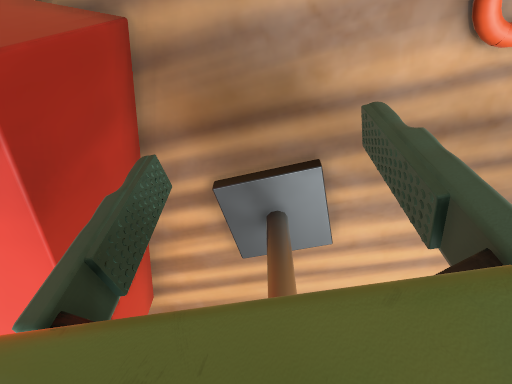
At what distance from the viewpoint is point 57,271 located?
0.089 m

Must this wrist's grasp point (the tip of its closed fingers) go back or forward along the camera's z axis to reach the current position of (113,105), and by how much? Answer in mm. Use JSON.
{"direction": "forward", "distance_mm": 57}

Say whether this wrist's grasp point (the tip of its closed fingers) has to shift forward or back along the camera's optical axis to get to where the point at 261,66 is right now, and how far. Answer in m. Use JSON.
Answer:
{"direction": "forward", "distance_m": 0.079}

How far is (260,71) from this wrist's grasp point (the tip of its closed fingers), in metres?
0.112

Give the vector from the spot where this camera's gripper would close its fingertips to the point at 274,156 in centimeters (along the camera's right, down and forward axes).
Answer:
(1.7, -1.3, 12.8)

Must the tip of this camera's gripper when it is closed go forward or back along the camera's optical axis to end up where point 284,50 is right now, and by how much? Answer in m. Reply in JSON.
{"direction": "forward", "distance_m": 0.072}

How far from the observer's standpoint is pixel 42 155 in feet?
0.442

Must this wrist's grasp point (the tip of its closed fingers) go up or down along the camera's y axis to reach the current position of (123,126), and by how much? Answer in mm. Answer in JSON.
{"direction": "up", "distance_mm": 31}

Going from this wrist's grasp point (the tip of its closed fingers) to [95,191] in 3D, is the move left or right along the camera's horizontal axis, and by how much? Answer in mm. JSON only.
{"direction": "left", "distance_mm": 111}

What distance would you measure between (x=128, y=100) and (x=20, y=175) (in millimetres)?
123

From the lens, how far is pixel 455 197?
2.84 inches

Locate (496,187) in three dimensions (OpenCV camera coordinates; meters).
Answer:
(0.251, -0.005, 0.291)

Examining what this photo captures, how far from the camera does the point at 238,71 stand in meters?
0.227

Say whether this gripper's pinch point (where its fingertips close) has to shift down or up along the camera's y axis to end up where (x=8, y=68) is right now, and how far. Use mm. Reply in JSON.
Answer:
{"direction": "up", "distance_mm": 26}

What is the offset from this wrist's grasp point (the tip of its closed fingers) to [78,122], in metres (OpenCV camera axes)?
(-0.103, -0.018, 0.016)

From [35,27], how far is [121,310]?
246mm

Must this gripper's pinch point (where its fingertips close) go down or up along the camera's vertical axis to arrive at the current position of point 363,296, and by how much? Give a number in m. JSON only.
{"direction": "down", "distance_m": 0.038}

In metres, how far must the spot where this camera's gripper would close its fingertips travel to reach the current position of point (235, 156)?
0.131

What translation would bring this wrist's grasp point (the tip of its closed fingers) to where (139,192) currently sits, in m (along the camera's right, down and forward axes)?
(-0.053, 0.022, -0.020)

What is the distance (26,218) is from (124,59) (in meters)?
0.134
